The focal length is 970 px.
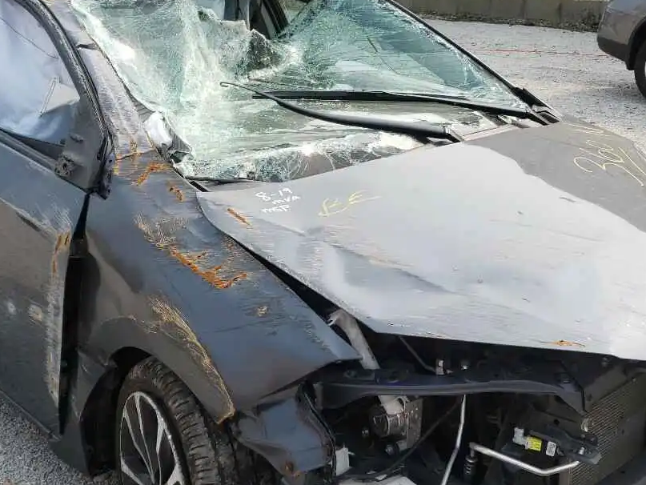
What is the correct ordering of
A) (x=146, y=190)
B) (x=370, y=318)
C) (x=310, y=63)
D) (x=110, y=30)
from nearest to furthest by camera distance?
(x=370, y=318) → (x=146, y=190) → (x=110, y=30) → (x=310, y=63)

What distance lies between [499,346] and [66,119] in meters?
1.42

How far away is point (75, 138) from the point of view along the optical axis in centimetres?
271

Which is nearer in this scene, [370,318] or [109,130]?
[370,318]

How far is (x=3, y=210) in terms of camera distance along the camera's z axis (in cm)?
283

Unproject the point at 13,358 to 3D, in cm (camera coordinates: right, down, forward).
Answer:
(-95, 35, 291)

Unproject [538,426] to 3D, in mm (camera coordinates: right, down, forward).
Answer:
(482, 416, 2217)

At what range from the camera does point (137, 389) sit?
2.49 metres

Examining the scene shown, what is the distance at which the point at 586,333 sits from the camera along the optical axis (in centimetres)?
212

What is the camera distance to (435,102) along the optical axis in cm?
337

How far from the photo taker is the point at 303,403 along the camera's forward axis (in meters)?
2.11

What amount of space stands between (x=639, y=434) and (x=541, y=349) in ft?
1.75

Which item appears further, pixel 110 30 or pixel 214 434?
pixel 110 30

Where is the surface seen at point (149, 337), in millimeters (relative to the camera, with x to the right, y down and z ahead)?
(-428, 233, 2357)

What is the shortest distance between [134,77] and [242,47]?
66 centimetres

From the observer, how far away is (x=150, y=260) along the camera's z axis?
7.84 ft

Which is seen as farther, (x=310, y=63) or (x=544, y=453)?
(x=310, y=63)

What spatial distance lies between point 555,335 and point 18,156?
65.6 inches

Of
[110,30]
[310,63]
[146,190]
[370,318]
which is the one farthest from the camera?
[310,63]

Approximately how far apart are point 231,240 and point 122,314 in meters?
0.36

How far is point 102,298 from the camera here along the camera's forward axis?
252 cm

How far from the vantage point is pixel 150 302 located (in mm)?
2354

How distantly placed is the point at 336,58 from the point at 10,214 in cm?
143
